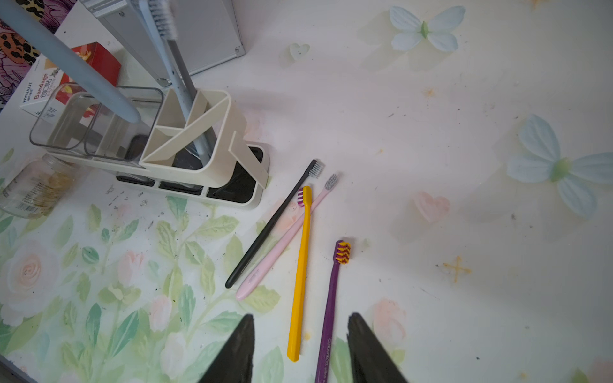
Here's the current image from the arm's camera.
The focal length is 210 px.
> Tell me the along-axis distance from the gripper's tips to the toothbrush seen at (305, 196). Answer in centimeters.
The toothbrush seen at (305, 196) is 17.8 centimetres ahead.
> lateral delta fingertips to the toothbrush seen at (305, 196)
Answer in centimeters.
Something like 0.4 centimetres to the right.
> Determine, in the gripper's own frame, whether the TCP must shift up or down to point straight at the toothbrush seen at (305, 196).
Move down.
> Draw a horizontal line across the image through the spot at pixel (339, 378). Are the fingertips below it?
No.
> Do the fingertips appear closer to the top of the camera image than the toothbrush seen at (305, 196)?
No.
